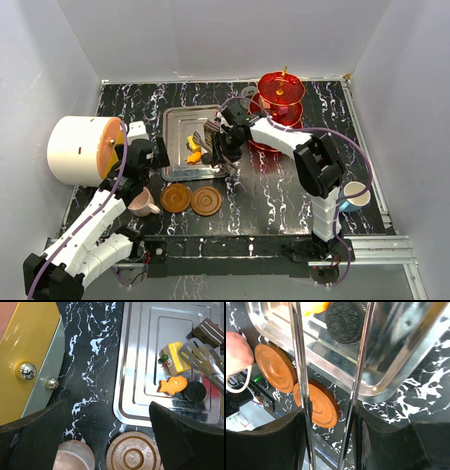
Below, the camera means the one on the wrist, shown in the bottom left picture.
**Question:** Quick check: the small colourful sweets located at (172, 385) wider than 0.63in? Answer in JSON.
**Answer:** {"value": true}

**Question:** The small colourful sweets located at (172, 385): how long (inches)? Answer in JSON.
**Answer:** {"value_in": 2.6}

